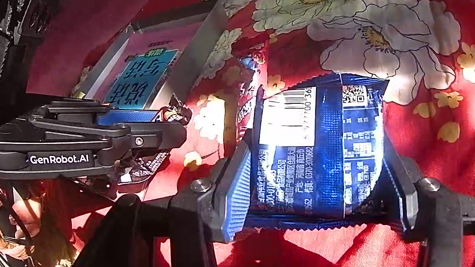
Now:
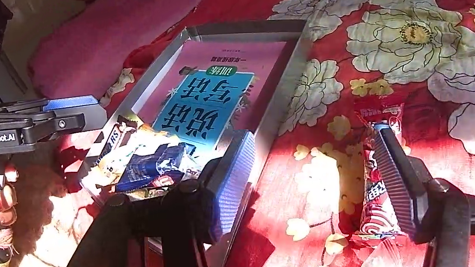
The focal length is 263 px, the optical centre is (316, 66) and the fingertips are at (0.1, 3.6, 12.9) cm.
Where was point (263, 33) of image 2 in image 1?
[188, 17]
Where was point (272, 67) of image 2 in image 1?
[189, 42]
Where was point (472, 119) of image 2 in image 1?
[345, 52]
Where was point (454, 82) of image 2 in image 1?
[331, 24]
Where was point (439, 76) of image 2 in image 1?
[318, 21]
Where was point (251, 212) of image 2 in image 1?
[161, 153]
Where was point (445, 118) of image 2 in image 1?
[317, 54]
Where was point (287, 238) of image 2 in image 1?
[183, 169]
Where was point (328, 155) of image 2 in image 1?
[219, 97]
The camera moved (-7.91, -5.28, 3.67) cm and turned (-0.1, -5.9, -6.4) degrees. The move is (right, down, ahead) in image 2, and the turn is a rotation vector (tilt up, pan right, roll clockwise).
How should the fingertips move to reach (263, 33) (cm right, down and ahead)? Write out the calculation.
Same point in image 1: (188, 17)
Lens distortion: too large to triangulate
Estimated depth ≈ 35.8 cm
Right of the camera = (x - centre x) * depth / focal length = (263 - 316) * 35.8 / 263 = -7.2 cm
Down from the camera = (y - centre y) * depth / focal length = (33 - 66) * 35.8 / 263 = -4.5 cm
From the fingertips = (right, down, depth) - fingertips = (-7.2, -4.5, 35.8) - (0.1, 3.6, 12.9) = (-7.3, -8.1, 22.9) cm
Between the fingers? no
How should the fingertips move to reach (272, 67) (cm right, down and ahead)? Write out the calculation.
Same point in image 1: (189, 42)
Lens distortion: too large to triangulate
Estimated depth ≈ 31.3 cm
Right of the camera = (x - centre x) * depth / focal length = (272 - 316) * 31.3 / 263 = -5.2 cm
Down from the camera = (y - centre y) * depth / focal length = (67 - 66) * 31.3 / 263 = 0.1 cm
From the fingertips = (right, down, depth) - fingertips = (-5.2, 0.1, 31.3) - (0.1, 3.6, 12.9) = (-5.3, -3.5, 18.4) cm
Between the fingers? no
